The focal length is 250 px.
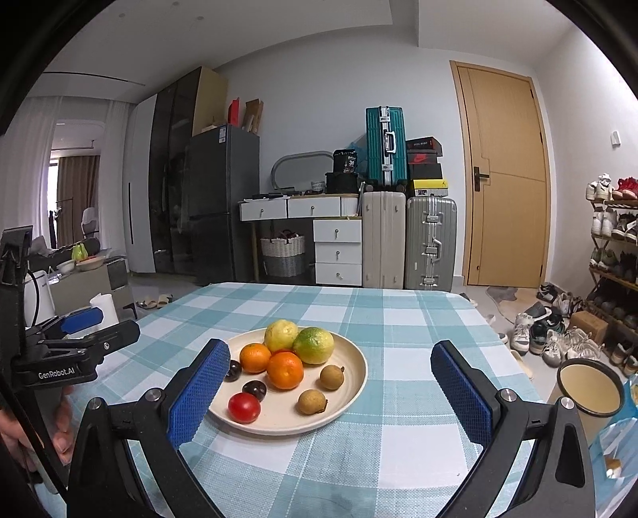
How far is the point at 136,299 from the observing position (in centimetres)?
182.8

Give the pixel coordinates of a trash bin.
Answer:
(590, 391)

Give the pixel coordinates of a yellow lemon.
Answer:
(281, 335)

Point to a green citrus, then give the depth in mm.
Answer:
[314, 346], 307 mm

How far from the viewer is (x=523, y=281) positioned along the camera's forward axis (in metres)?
2.08

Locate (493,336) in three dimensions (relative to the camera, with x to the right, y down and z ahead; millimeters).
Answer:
(302, 114, 370)

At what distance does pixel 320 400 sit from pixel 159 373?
0.25 meters

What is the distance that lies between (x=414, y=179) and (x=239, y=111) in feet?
6.83

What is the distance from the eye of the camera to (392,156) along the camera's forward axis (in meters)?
1.65

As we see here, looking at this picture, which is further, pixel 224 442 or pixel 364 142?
pixel 364 142

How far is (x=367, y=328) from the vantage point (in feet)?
1.44

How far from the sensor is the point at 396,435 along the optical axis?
203mm

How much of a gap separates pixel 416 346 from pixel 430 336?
4.7cm

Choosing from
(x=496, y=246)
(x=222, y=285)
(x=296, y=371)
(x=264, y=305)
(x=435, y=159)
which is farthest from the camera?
(x=496, y=246)

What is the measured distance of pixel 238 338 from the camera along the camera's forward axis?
34.6cm

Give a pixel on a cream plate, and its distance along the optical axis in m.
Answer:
(279, 416), 0.229 m

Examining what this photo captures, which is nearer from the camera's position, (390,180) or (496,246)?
(390,180)

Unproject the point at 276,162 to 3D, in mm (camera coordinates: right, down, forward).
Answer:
(-558, -1157, 2275)

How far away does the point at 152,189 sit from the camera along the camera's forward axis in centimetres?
233.4

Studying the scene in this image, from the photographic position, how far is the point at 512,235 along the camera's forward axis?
2.01m

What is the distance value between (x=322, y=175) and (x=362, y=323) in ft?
6.64

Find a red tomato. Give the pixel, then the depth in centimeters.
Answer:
(244, 407), 20.9 centimeters
